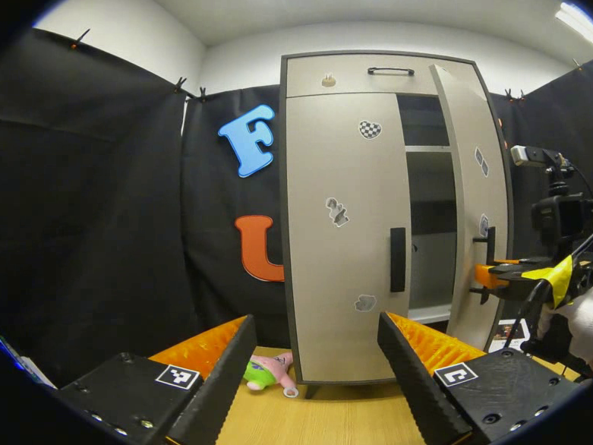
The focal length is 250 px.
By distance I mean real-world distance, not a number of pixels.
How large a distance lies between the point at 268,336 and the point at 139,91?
1255 millimetres

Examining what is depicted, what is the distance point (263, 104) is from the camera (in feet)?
3.066

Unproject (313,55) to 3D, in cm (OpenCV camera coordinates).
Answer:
(2.9, -47.0, 46.8)

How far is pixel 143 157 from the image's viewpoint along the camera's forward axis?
2.466 ft

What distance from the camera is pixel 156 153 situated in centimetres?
80.5

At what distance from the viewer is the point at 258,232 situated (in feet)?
2.999

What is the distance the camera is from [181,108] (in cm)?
90.4

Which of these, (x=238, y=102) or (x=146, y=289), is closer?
(x=146, y=289)

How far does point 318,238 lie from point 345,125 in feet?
0.881

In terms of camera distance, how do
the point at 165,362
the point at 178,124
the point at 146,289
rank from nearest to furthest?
the point at 165,362 → the point at 146,289 → the point at 178,124

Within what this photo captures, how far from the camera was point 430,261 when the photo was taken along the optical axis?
2.259ft

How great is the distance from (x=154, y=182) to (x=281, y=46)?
1352 mm

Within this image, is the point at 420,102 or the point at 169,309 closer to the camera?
the point at 420,102

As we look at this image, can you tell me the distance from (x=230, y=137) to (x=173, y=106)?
32.4 cm

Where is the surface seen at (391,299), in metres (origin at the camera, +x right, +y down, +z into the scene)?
(0.196, 0.187, 0.462)

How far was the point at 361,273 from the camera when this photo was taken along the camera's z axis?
1.538 feet

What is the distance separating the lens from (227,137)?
947 millimetres

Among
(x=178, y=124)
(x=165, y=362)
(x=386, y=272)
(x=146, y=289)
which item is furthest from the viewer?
(x=178, y=124)

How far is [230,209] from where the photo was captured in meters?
0.941

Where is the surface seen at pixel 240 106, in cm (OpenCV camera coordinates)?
(-26.1, -57.6, 94.7)

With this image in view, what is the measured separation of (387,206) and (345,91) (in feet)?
0.993

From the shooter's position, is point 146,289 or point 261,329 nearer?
point 146,289

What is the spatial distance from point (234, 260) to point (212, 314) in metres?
0.308
